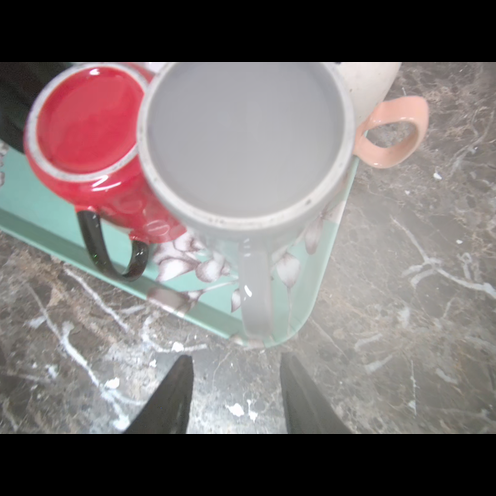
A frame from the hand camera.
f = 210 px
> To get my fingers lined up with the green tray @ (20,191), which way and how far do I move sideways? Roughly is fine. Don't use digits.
left: twenty-one centimetres
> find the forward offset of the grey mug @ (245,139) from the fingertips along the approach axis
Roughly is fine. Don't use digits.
two centimetres
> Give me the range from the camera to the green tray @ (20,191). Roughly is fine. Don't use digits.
twenty centimetres
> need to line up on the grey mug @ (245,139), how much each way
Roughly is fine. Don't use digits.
right: zero centimetres, up: nine centimetres
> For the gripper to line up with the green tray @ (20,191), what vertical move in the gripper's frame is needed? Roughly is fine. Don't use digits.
up: four centimetres
